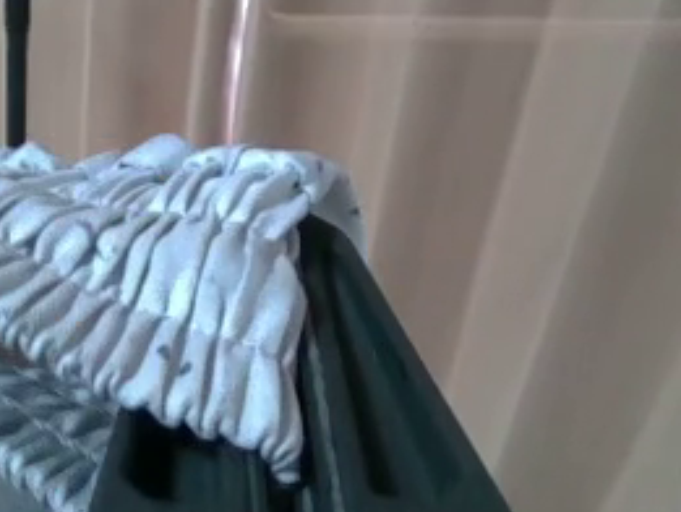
Is the spot at pixel (450, 367) nearer than 60 centimeters to the camera or not? no
Estimate the distance that separates the spot at pixel (40, 35) and the spot at pixel (604, 382). [cm] 71.4 centimeters
How long would a straight line from the spot at pixel (450, 367) to the spot at pixel (669, 37) be? [cm] 37.1 centimeters
closer one? the spot at pixel (530, 421) / the spot at pixel (669, 37) the spot at pixel (669, 37)
Checking: how far is the spot at pixel (439, 87) from my camera right now? [cm] 77.0 centimeters
Estimate the true distance between the spot at pixel (530, 421) and the spot at pixel (536, 338). [cm] 9.7 centimeters
The spot at pixel (40, 35) or the spot at pixel (604, 382): which one is nearer the camera? the spot at pixel (604, 382)
What is the depth value of the spot at pixel (536, 338)? [cm] 84.0 centimeters
